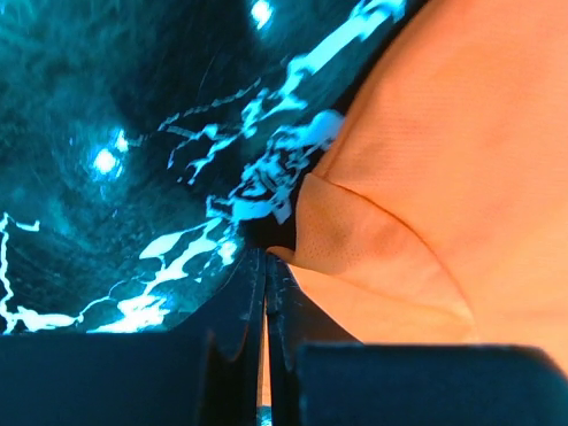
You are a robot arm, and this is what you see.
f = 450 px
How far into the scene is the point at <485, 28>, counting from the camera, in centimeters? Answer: 12.6 cm
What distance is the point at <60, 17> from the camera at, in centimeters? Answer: 10.3 cm
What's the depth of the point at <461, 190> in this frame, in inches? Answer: 6.5 in
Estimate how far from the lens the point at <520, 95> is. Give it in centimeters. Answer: 14.5 cm
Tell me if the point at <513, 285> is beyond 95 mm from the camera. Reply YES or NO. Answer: YES
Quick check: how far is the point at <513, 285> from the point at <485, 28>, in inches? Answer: 5.4 in
